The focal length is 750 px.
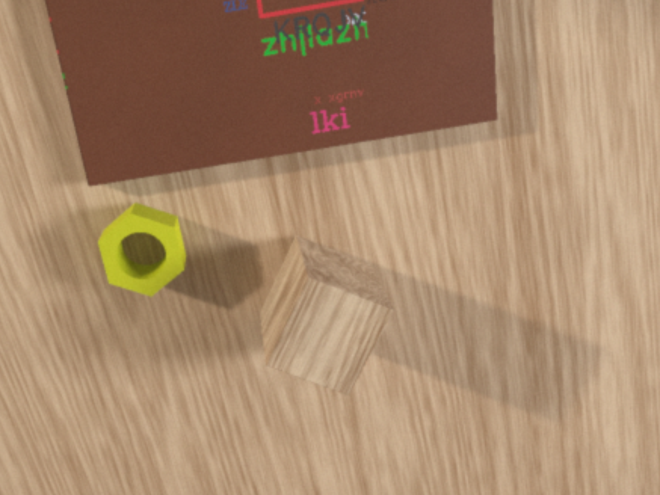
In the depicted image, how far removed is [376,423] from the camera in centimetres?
36.0

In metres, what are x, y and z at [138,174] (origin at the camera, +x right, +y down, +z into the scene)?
(-0.077, -0.030, 0.296)

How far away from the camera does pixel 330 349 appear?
0.944 ft

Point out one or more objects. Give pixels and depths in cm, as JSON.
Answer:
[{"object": "block", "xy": [323, 316], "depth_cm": 28.3}, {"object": "nut", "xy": [139, 272], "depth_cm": 31.0}]

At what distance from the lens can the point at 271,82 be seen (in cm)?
29.2

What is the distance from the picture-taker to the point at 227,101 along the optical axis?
0.292 m

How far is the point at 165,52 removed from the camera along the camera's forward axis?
0.927ft

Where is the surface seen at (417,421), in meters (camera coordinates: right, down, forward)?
(0.040, 0.082, 0.362)

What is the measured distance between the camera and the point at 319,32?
28.8 centimetres

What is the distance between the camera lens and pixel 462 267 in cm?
33.9

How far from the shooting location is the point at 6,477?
34.5cm
